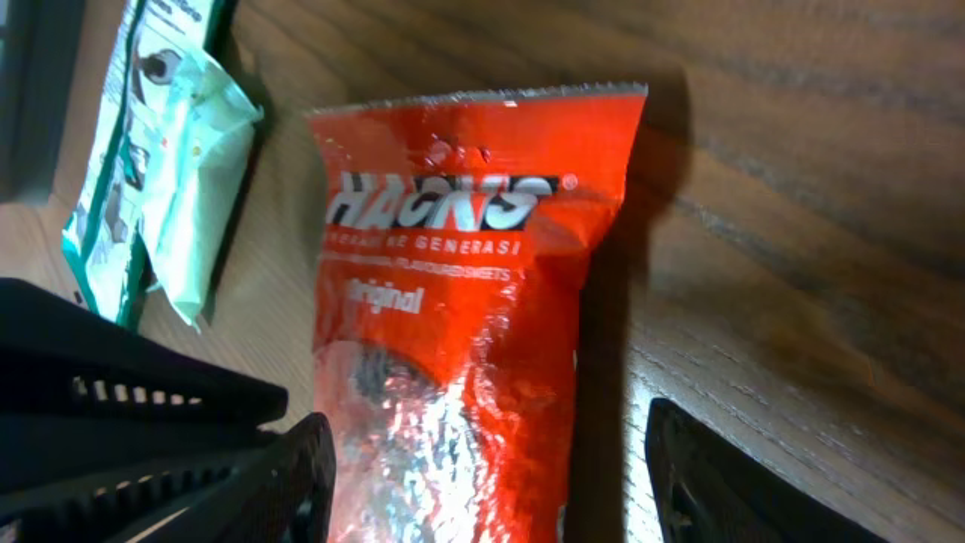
(1) With view-space z negative in front of the camera, would the pale green pouch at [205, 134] or the red pack have a z of greater magnitude? Answer the red pack or the pale green pouch.
Solution: The pale green pouch
(2) Suppose the green packet at [169, 27] stays put and the gripper edges left from the camera's view. Does the gap between them shrink?
Solution: Yes
(3) To make space for a caption beside the pale green pouch, away from the red pack, should the image be padded on the right or left edge?
Solution: Left
(4) For a vector drawn from the pale green pouch to the red pack in image coordinates, does its horizontal component point left or right?
Solution: Right
(5) Were the two exactly the same model, which would appear bigger in this gripper's view, the pale green pouch or the red pack?
Solution: The red pack
